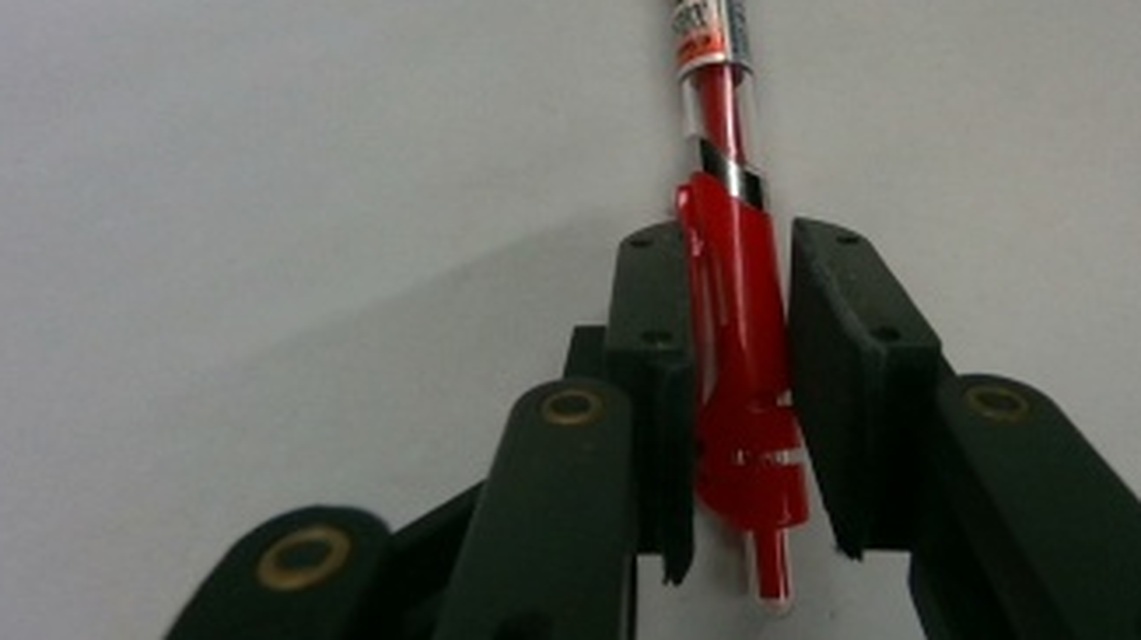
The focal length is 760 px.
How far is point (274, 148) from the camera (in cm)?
11.2
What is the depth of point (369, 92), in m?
0.117
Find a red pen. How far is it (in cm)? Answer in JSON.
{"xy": [750, 470], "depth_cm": 8.7}
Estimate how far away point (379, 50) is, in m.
0.119
